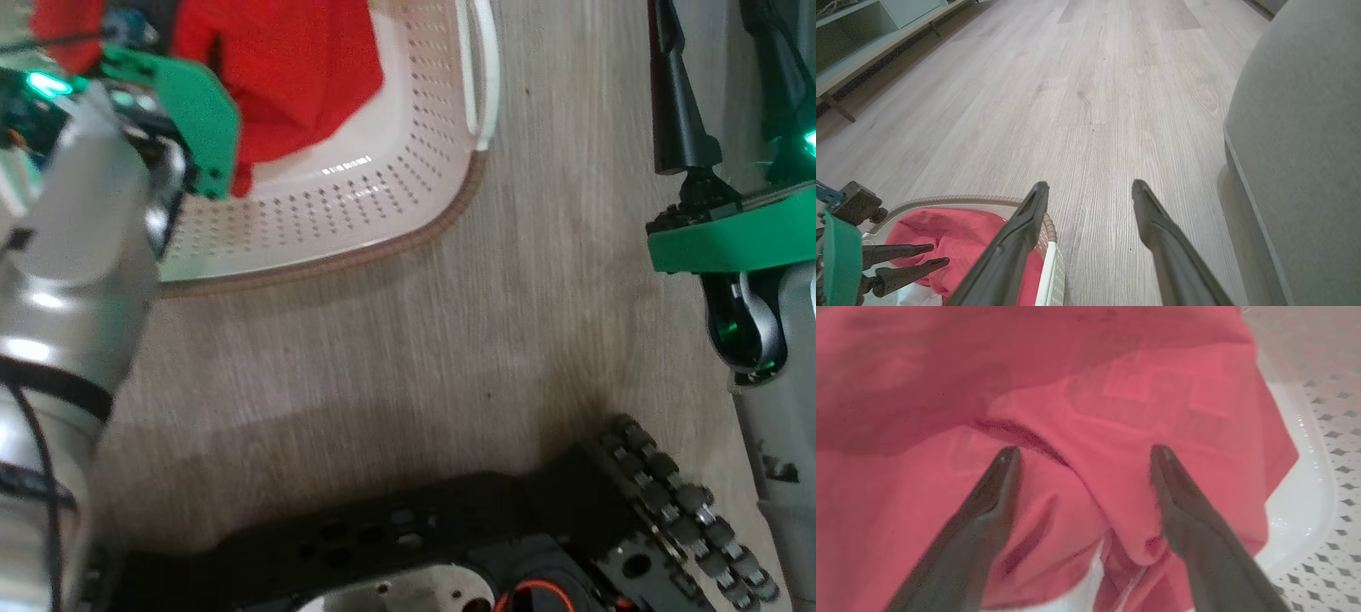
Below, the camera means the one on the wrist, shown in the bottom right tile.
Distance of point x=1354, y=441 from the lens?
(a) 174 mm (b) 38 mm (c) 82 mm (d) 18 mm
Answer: (a) 174 mm
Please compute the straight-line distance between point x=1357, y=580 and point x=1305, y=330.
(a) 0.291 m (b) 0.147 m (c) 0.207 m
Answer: (b) 0.147 m
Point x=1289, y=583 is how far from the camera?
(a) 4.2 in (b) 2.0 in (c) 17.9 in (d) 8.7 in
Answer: (d) 8.7 in
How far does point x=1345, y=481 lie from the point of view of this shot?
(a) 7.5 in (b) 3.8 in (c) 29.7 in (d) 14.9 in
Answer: (a) 7.5 in
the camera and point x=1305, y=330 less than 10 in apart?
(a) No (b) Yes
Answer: (b) Yes
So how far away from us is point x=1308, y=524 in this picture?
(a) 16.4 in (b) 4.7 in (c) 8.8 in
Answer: (c) 8.8 in
